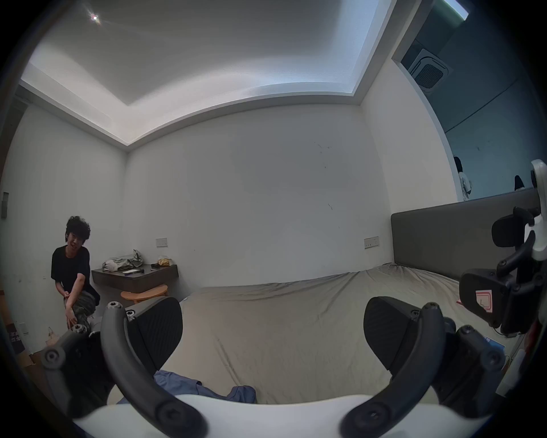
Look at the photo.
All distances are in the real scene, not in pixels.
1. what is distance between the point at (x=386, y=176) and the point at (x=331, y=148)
Around 65 centimetres.
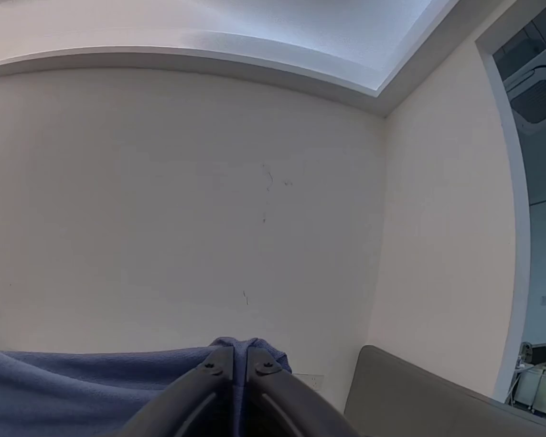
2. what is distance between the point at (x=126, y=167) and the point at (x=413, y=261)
Around 149 centimetres.
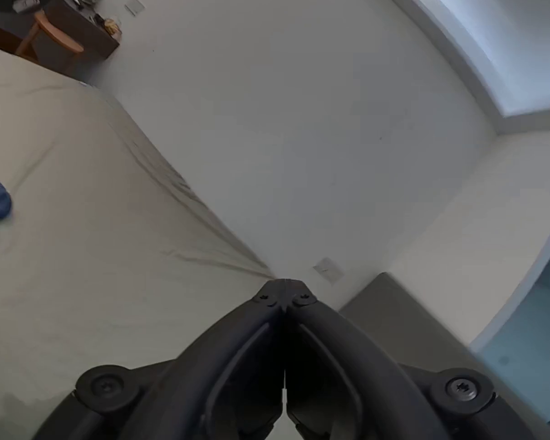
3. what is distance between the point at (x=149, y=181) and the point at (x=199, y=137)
Around 46 centimetres.
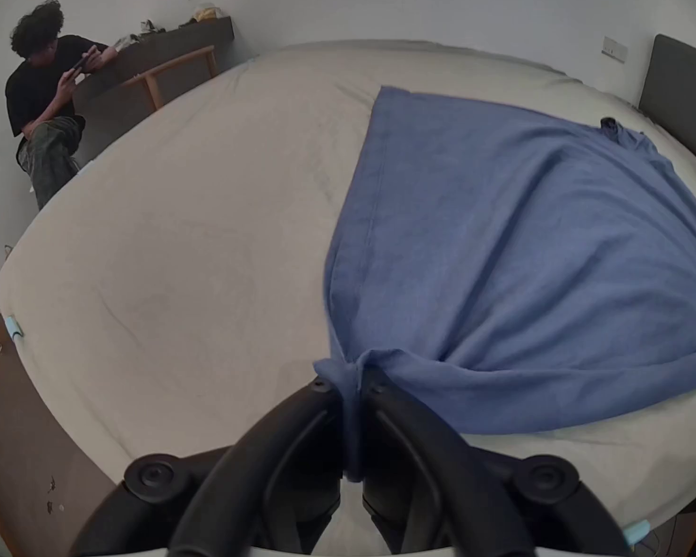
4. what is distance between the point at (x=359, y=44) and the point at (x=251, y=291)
Around 115 centimetres.
